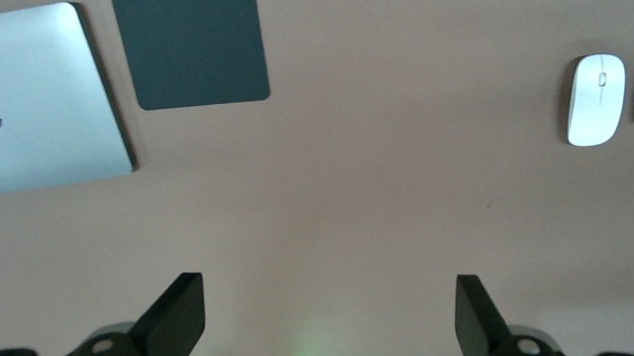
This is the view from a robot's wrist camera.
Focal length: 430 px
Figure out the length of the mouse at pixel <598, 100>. around 11.1 centimeters
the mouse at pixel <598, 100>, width around 6.3 centimeters
